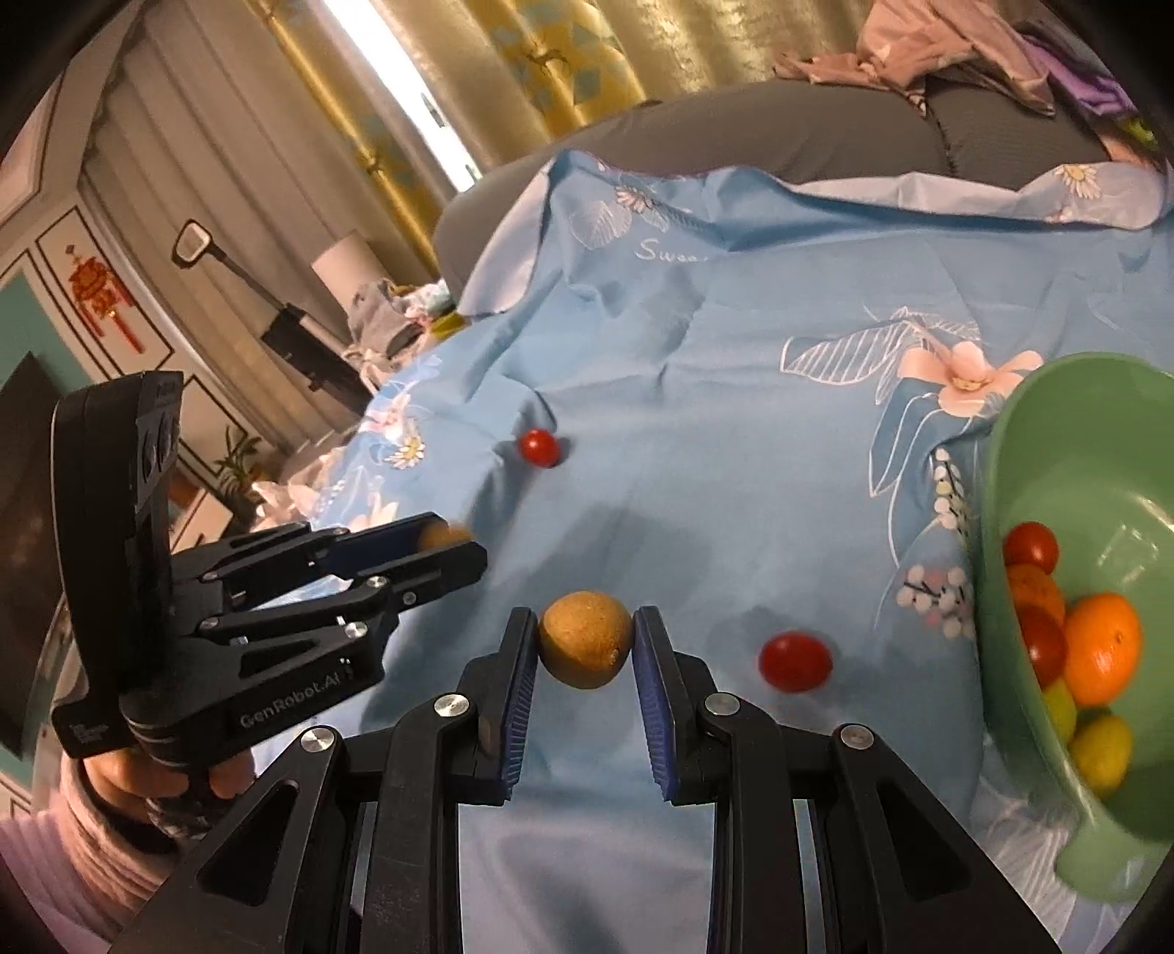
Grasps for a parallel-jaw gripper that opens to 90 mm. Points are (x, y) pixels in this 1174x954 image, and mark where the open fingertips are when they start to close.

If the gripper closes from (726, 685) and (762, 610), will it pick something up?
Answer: No

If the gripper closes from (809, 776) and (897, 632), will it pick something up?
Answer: No

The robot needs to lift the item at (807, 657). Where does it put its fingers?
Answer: [[769, 715], [818, 625]]

